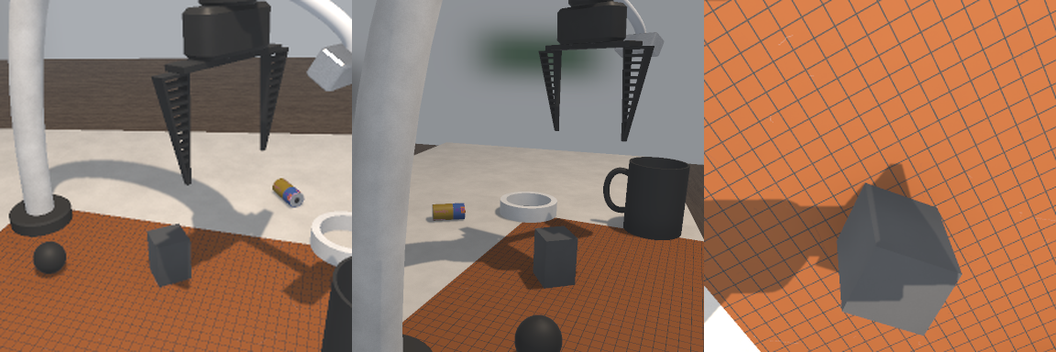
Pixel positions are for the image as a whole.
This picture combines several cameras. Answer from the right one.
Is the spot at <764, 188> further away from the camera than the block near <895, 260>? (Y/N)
Y
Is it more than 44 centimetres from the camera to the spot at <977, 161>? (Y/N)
N
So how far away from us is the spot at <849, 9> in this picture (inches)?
10.1 inches
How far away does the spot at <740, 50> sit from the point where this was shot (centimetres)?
25.9 centimetres
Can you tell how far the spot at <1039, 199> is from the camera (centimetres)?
31.2 centimetres
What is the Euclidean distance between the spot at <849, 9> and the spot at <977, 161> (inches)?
3.9 inches
